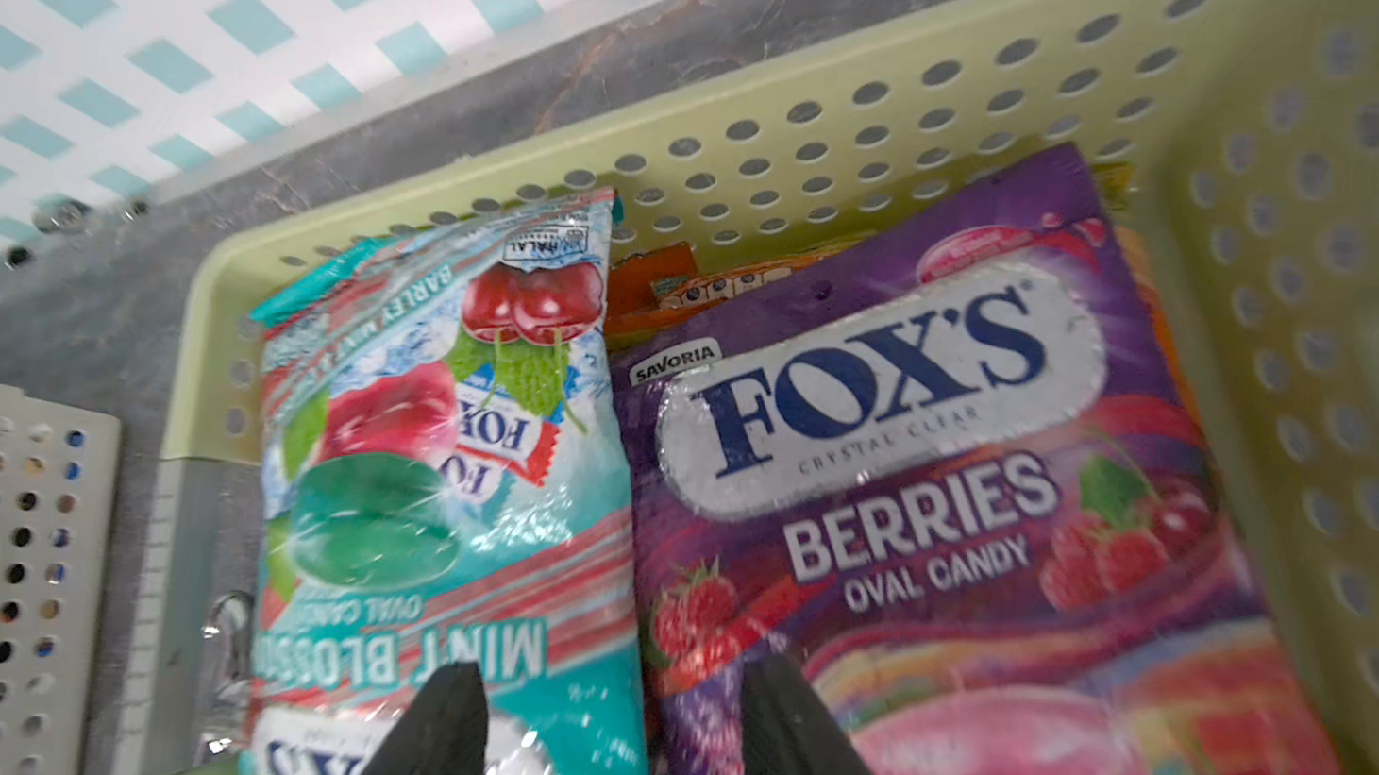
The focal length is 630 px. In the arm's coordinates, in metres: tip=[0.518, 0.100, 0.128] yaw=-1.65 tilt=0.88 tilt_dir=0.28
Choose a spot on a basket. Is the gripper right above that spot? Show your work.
Basket: pixel (1290, 52)
Spot straight below the gripper: (699, 679)
Error right in the picture ≈ 0.126 m
Error up in the picture ≈ 0.112 m
Picture right, in the arm's axes = (cos(yaw), sin(yaw)) = (cos(-1.65), sin(-1.65)) = (-0.079, -0.997)
Picture up, in the arm's axes = (-sin(yaw), cos(yaw)) = (0.997, -0.079)
Move = error right · picture right + error up · picture up = 0.126 · (-0.079, -0.997) + 0.112 · (0.997, -0.079) = (0.102, -0.134) m
Goal = tip + move = (0.518, 0.100) + (0.102, -0.134) = (0.620, -0.034) m
Length of the move = √(0.102² + (-0.134)²) = 0.168 m
Lined up (within 0.02 m)? 0.168 ≥ 0.02, so no
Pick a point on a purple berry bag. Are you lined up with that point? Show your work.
Purple berry bag: pixel (925, 493)
Spot straight below the gripper: (699, 679)
Error right in the picture ≈ 0.048 m
Error up in the picture ≈ 0.035 m
Picture right, in the arm's axes = (cos(yaw), sin(yaw)) = (cos(-1.65), sin(-1.65)) = (-0.079, -0.997)
Picture up, in the arm's axes = (-sin(yaw), cos(yaw)) = (0.997, -0.079)
Move = error right · picture right + error up · picture up = 0.048 · (-0.079, -0.997) + 0.035 · (0.997, -0.079) = (0.031, -0.051) m
Goal = tip + move = (0.518, 0.100) + (0.031, -0.051) = (0.549, 0.049) m
Length of the move = √(0.031² + (-0.051)²) = 0.060 m
Lined up (within 0.02 m)? 0.060 ≥ 0.02, so no
